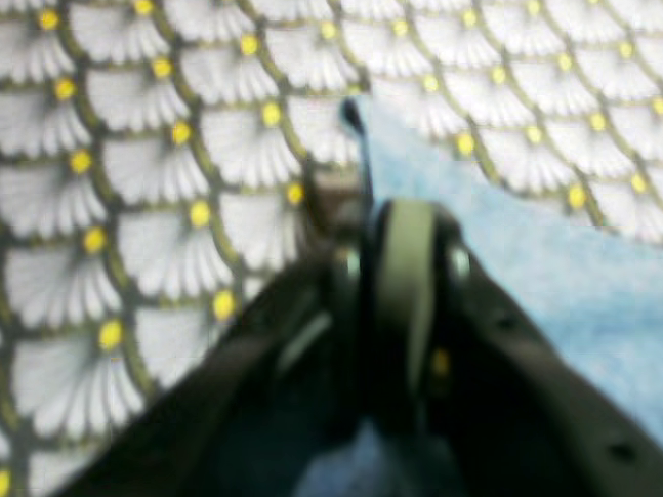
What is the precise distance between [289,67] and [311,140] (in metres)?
0.028

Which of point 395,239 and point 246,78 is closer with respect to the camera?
point 395,239

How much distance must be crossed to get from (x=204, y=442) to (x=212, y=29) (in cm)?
15.6

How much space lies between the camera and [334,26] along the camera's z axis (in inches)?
7.56

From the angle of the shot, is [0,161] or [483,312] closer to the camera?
[483,312]

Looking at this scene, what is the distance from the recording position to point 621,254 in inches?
6.02

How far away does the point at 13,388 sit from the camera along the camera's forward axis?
0.449 feet

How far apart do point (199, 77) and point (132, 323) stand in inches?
3.11

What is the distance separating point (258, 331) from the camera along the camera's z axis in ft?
0.279

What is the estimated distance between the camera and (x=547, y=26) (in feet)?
0.667

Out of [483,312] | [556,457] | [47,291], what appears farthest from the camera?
[47,291]

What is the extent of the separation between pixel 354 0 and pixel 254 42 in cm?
4.0

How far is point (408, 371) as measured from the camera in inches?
4.05

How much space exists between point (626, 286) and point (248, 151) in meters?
0.116

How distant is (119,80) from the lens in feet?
0.575

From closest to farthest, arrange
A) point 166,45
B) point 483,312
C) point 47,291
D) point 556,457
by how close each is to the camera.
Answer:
point 556,457
point 483,312
point 47,291
point 166,45

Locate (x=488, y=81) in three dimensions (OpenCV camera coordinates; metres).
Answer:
(0.054, -0.057, 0.190)

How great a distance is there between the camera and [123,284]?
0.489ft

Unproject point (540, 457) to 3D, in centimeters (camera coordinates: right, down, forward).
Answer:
(2.6, 2.6, 6.7)

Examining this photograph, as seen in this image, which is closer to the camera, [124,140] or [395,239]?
[395,239]

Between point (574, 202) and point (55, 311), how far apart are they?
15.1cm

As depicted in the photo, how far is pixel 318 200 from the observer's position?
0.165 meters

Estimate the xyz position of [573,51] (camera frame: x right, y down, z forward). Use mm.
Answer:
(89, -72, 199)
